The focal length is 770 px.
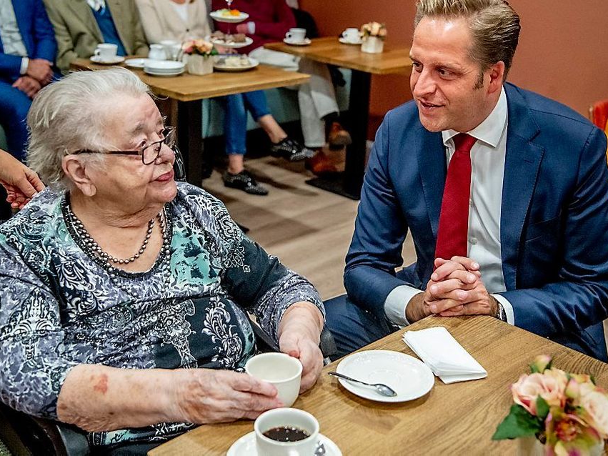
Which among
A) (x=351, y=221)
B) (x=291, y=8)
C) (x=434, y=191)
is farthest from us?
(x=291, y=8)

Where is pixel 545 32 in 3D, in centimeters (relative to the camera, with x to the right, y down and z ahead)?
(144, -116, 457)

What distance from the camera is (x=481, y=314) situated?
5.45 ft

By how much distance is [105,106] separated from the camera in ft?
5.14

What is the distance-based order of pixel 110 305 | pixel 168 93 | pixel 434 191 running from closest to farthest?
pixel 110 305 < pixel 434 191 < pixel 168 93

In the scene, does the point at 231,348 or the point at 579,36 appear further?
the point at 579,36

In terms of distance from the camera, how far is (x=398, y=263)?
2.10m

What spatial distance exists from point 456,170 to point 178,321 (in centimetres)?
80

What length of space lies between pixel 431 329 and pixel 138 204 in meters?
0.66

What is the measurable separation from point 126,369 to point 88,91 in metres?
0.56

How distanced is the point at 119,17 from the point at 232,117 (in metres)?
0.90

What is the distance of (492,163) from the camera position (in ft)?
6.35

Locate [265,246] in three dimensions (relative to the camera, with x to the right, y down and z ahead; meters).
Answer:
(-0.20, 0.09, 3.94)

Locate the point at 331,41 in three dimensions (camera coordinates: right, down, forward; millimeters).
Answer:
(179, -1198, 4939)

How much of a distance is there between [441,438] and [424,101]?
2.99 ft

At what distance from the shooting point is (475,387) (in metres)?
1.38

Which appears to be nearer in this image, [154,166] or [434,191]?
[154,166]

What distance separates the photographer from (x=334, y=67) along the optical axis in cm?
522

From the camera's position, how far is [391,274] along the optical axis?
2082 millimetres

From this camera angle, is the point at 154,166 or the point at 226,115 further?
the point at 226,115

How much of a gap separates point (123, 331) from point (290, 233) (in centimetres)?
259

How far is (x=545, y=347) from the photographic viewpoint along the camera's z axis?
151cm

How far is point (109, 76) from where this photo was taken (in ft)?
5.29
